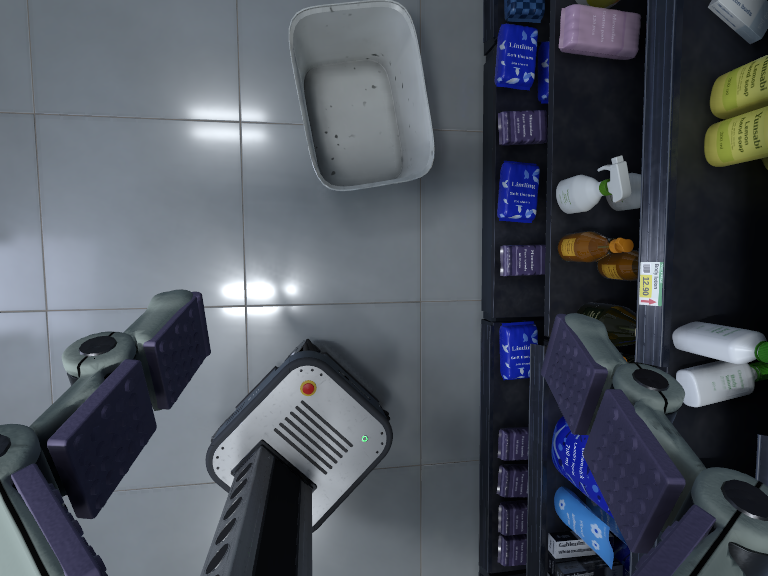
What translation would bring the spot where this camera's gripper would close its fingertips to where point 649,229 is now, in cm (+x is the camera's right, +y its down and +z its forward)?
(46.0, -11.5, 62.6)

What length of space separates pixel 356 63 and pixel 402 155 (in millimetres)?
337

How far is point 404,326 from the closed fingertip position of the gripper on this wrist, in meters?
1.448

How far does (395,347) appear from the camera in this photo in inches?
62.23

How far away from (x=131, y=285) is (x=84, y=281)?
138mm

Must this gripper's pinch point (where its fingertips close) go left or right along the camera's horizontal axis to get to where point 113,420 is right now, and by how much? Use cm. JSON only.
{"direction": "left", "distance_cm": 5.5}

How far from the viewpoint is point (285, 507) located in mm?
1086

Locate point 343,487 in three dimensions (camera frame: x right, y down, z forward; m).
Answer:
(-0.121, 0.598, 1.329)

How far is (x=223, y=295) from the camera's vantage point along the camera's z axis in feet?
4.835

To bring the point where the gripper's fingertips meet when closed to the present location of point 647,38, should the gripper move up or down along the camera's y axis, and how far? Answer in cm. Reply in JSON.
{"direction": "up", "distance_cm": 43.7}

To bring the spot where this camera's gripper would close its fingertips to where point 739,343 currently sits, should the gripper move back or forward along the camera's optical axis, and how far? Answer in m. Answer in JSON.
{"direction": "forward", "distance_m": 0.504}

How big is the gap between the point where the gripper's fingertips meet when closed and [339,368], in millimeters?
1319

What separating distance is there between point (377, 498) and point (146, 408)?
1673mm

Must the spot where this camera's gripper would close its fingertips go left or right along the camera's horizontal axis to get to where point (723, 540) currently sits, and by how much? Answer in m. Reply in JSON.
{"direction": "right", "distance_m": 0.056}

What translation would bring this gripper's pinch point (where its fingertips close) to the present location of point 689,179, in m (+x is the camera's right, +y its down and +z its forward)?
(0.512, -0.195, 0.601)

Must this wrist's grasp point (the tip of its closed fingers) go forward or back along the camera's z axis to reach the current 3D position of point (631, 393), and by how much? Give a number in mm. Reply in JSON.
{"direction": "back", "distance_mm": 38}

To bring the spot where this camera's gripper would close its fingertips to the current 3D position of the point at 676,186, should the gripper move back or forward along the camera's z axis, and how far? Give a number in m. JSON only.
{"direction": "forward", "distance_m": 0.598}

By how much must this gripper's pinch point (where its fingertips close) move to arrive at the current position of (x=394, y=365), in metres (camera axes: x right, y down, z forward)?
(0.040, 0.263, 1.445)

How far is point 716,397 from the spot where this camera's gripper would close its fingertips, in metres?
0.816

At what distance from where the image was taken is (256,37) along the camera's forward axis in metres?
1.434
